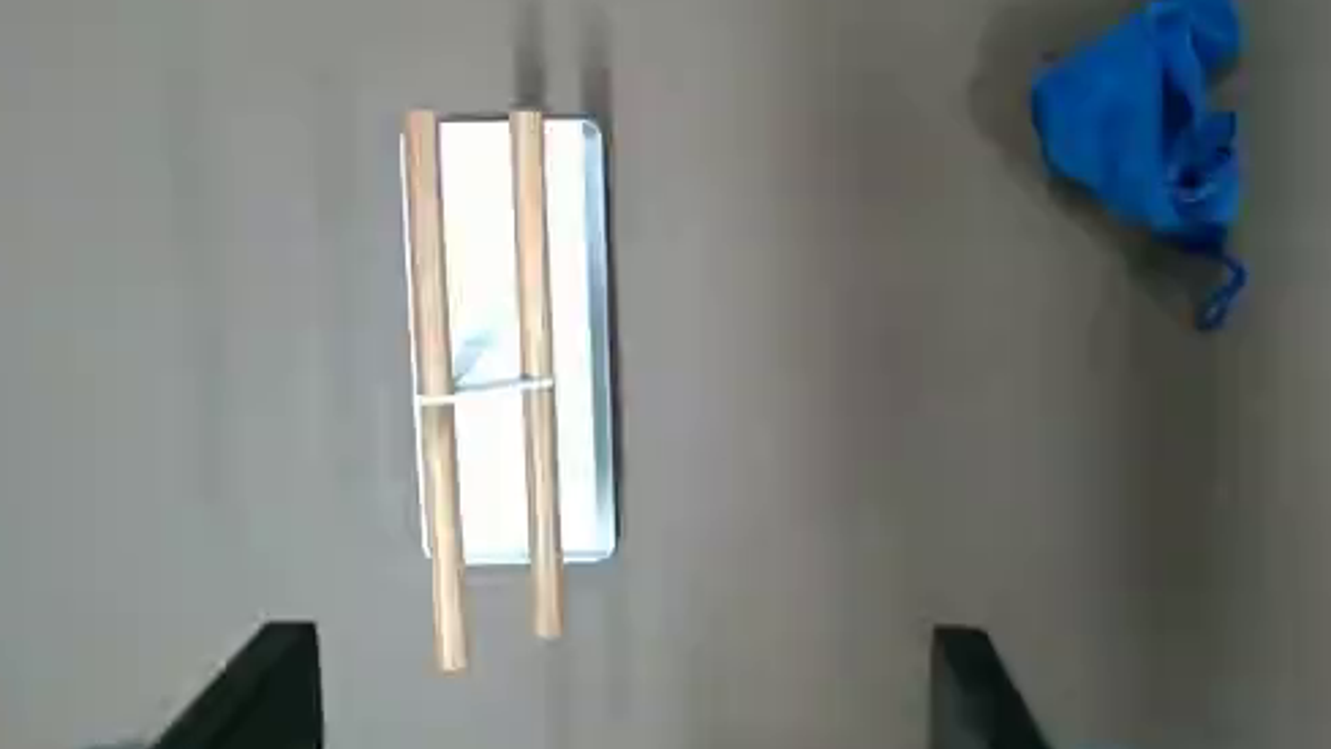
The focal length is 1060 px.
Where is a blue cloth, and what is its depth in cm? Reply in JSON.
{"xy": [1128, 123], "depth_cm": 51.7}
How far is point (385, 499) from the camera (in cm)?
58.3
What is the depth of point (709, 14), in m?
0.555
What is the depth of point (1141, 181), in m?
0.520
